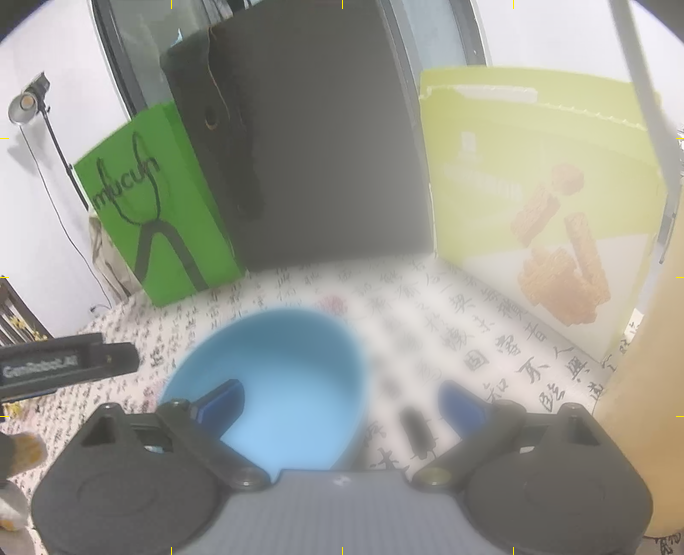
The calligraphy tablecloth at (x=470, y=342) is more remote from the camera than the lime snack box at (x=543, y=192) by 7.2 cm.
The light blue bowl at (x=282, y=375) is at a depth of 25.3 cm.
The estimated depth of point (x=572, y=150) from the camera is 14.0 cm.
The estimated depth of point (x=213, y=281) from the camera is 44.3 cm.
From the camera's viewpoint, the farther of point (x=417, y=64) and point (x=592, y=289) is point (x=417, y=64).
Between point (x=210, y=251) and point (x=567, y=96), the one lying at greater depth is point (x=210, y=251).
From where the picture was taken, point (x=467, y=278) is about 31.0 cm away.
